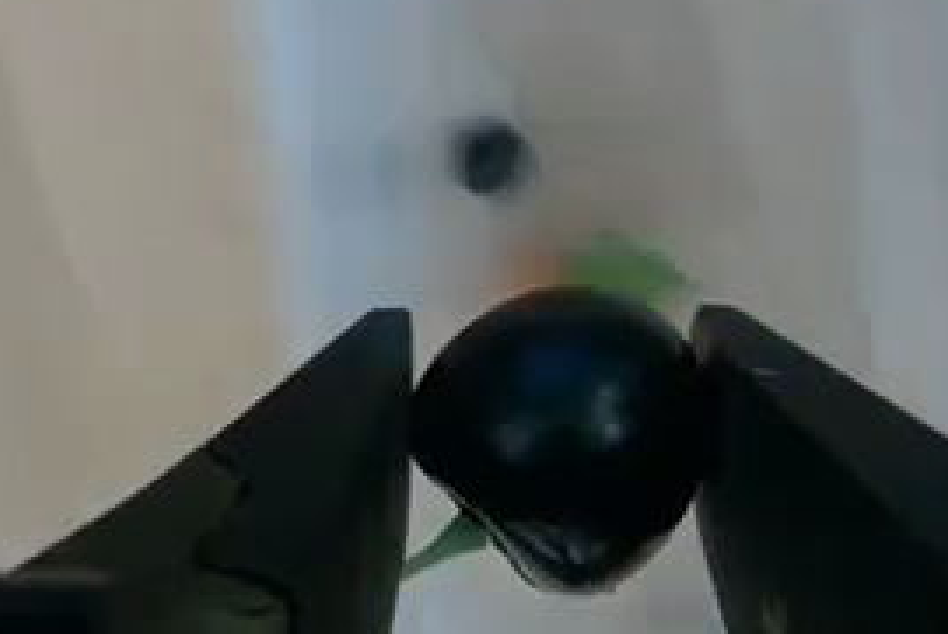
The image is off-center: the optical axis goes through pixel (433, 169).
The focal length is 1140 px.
Prompt: Determine the vector, in inches, from the camera's origin to the dark berry, with components along x right, y down, z forward.
Response: 0.4, 0.8, 3.4

